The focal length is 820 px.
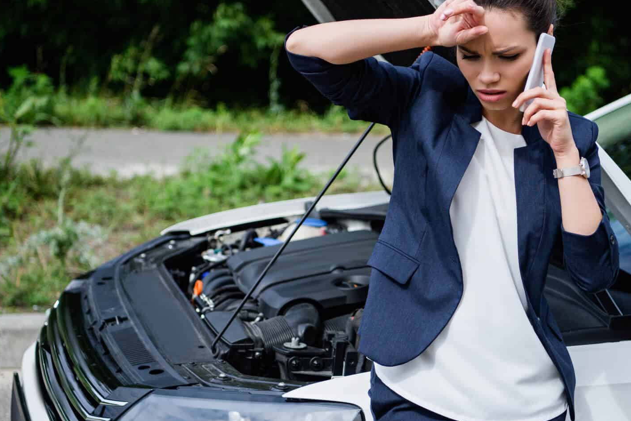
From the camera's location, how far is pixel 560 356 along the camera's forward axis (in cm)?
159

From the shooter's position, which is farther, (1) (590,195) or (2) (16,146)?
(2) (16,146)

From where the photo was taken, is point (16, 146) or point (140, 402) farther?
point (16, 146)

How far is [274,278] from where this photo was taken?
2.59m

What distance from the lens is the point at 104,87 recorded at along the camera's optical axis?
10055 mm

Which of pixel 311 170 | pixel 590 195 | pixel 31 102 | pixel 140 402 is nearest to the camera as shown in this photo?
pixel 590 195

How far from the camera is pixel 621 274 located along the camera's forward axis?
2.28 metres

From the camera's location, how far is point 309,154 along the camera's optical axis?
755 centimetres

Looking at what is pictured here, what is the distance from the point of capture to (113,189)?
6.07m

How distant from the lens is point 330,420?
5.76 ft

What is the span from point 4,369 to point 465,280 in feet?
10.1

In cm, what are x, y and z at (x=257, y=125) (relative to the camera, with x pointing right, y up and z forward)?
(-62, 91, 880)

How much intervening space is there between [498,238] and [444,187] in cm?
14

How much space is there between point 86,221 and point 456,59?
3.93 m

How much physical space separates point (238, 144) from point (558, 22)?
15.4 feet

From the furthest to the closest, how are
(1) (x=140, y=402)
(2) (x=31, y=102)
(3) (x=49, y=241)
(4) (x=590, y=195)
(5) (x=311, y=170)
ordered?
(5) (x=311, y=170) → (2) (x=31, y=102) → (3) (x=49, y=241) → (1) (x=140, y=402) → (4) (x=590, y=195)

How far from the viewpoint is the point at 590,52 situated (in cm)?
1086

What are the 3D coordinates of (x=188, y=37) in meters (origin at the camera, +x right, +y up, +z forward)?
(-1.59, 2.17, 10.30)

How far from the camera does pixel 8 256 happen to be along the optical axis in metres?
4.69

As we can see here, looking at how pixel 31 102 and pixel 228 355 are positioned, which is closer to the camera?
pixel 228 355

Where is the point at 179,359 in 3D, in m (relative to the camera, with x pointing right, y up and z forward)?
(-0.35, -0.38, 2.13)

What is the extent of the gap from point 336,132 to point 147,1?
124 inches

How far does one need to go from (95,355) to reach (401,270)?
1063 millimetres
